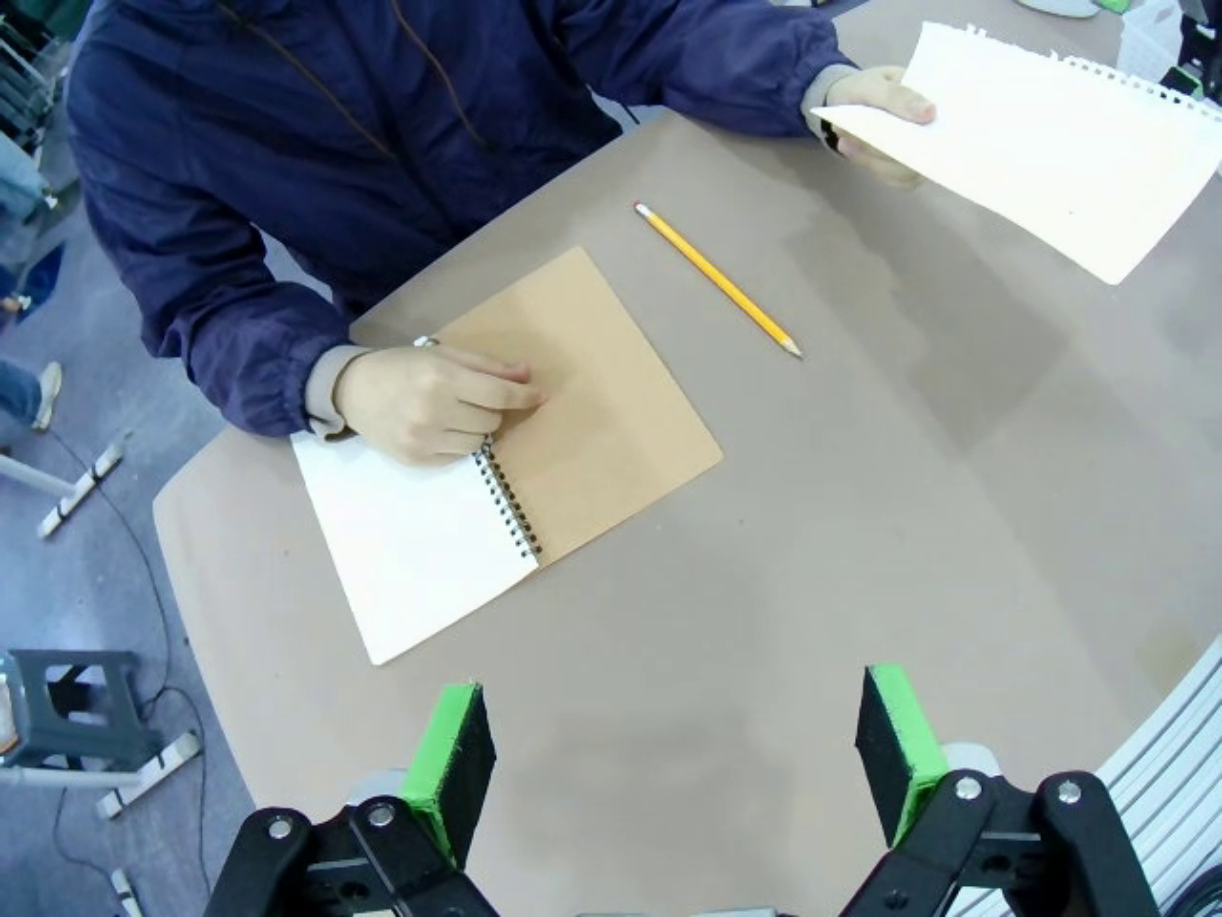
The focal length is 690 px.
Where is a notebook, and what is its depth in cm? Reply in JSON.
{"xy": [426, 543], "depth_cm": 47.3}
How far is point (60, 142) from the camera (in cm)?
273.3
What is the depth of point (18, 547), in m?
1.858
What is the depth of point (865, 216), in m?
0.469
